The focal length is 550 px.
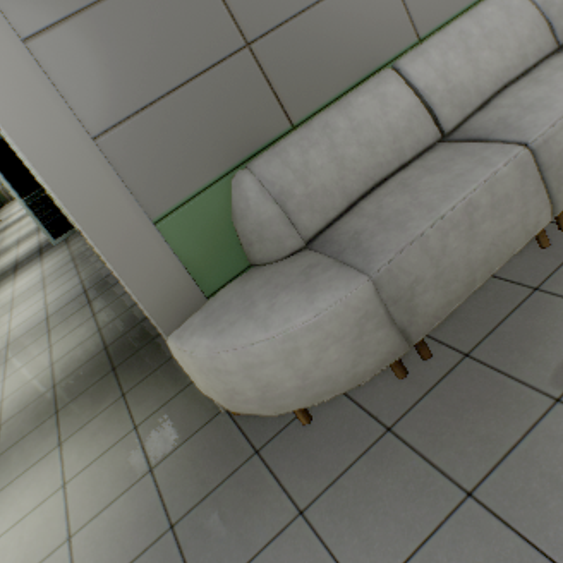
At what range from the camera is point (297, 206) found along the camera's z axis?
9.28 feet

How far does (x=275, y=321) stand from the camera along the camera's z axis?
7.96 feet

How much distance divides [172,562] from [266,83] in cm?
233

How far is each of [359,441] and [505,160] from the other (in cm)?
148

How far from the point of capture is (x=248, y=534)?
94.9 inches

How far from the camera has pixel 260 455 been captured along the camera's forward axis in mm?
2756

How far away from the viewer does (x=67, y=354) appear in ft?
17.3

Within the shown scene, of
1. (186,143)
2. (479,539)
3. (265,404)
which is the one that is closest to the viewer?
(479,539)

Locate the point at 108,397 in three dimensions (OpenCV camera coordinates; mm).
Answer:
(-1226, 809, 4116)

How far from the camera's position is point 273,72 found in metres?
2.88

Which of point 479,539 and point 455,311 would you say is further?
point 455,311

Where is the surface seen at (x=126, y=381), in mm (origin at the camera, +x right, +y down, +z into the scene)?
(-1122, 711, 4172)

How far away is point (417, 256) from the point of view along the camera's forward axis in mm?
2430

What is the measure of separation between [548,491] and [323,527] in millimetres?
855

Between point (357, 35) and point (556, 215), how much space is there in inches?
58.5

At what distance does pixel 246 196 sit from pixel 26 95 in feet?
3.58

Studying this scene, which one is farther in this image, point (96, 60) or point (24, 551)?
point (24, 551)

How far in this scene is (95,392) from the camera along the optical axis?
4301mm

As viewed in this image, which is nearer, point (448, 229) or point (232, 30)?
point (448, 229)

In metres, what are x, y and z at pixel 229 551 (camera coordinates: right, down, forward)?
(-0.21, 1.10, 2.39)

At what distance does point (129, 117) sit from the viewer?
2653 mm

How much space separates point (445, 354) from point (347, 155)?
1.15m

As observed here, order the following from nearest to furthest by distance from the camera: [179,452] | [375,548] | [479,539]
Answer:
1. [479,539]
2. [375,548]
3. [179,452]
